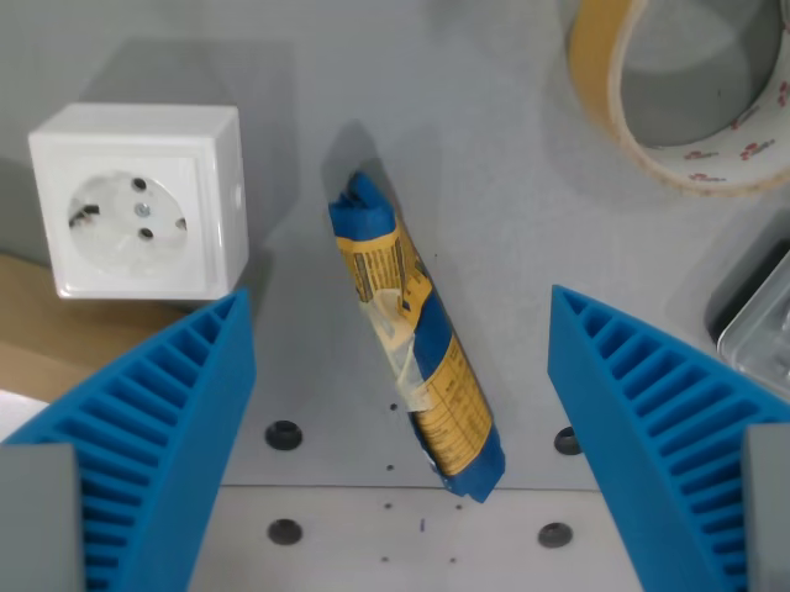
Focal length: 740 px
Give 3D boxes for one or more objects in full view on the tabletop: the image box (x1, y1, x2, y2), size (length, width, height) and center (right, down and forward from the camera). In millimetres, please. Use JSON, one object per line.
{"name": "white power socket", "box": [30, 104, 248, 300], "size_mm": [62, 60, 48], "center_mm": [-88, -37, 277]}
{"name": "blue yellow snack wrapper", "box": [330, 173, 505, 502], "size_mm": [147, 29, 37], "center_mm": [12, 20, 313]}

